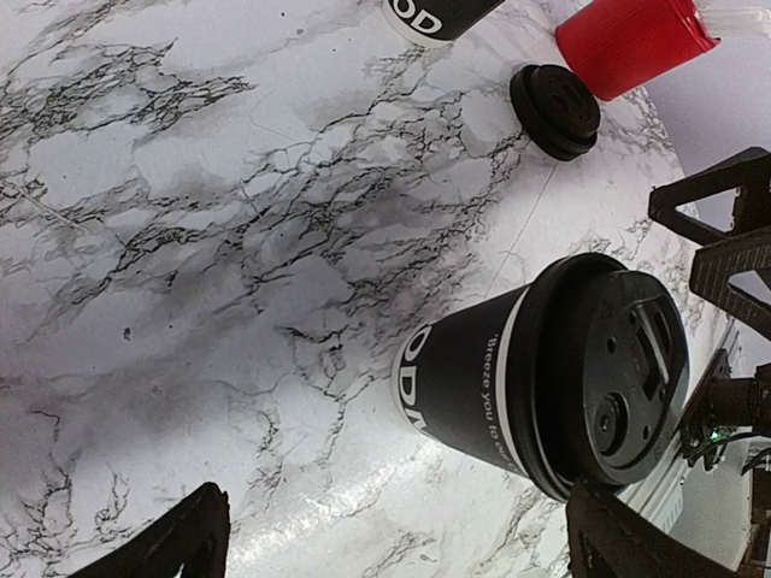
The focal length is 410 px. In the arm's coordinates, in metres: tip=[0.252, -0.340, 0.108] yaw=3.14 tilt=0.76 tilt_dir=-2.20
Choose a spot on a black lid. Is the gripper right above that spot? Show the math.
Black lid: pixel (555, 107)
Going straight down, the gripper lands at: (294, 443)
Gap right in the image ≈ 0.185 m
Gap up in the image ≈ 0.225 m
Image right, in the arm's axes = (cos(yaw), sin(yaw)) = (cos(3.14), sin(3.14)) = (-1.000, 0.002)
Image up, in the arm's axes = (-sin(yaw), cos(yaw)) = (-0.002, -1.000)
Move = gap right × image right + gap up × image up = 0.185 × (-1.000, 0.002) + 0.225 × (-0.002, -1.000) = (-0.185, -0.225) m
Goal = tip + move = (0.252, -0.340) + (-0.185, -0.225) = (0.067, -0.565) m
Distance to move = √((-0.185)² + (-0.225)²) = 0.291 m
Lined up (within 0.02 m)? 0.291 ≥ 0.02, so no
